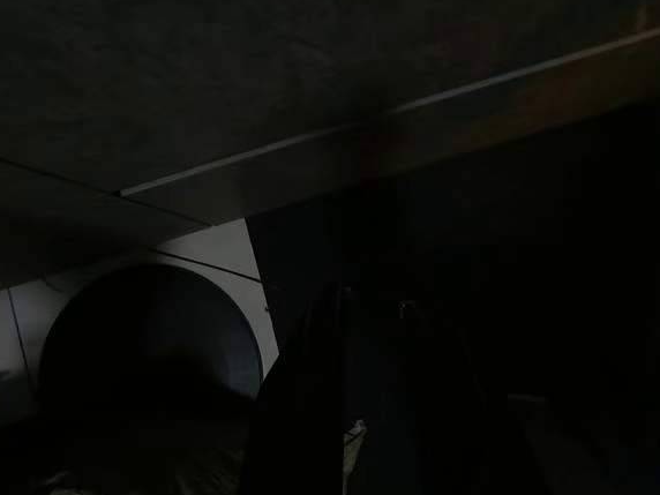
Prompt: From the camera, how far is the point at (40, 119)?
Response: 226 mm.

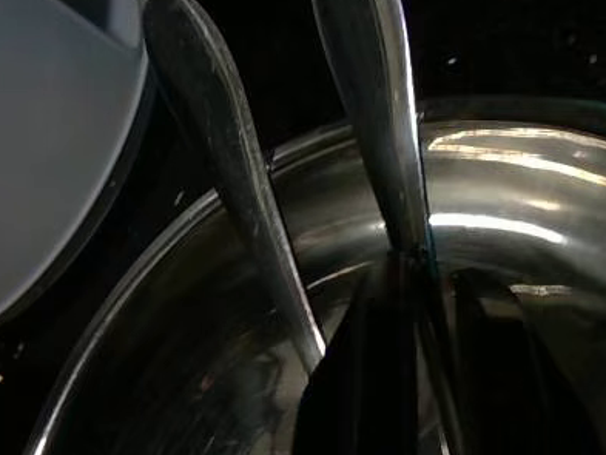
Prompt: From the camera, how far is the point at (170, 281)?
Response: 147 mm.

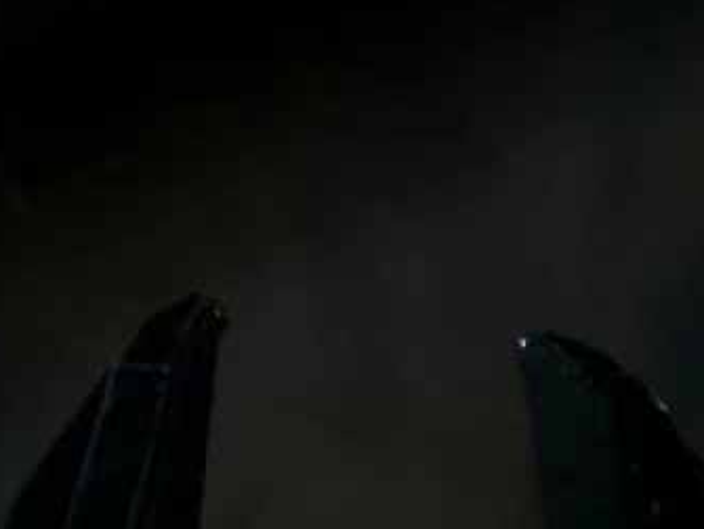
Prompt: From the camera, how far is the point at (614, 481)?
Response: 88 mm.

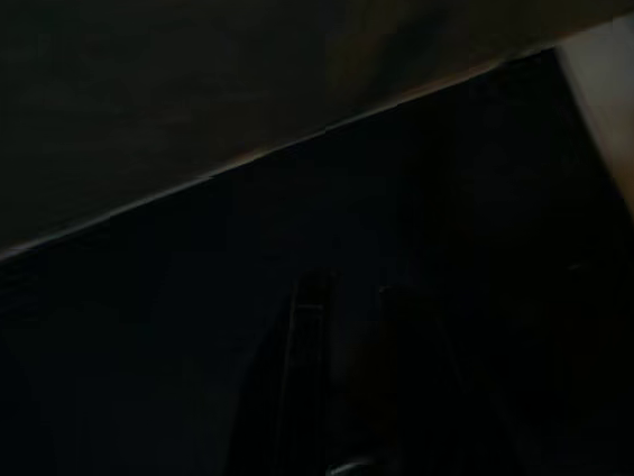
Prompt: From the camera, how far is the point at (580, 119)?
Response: 687 mm.

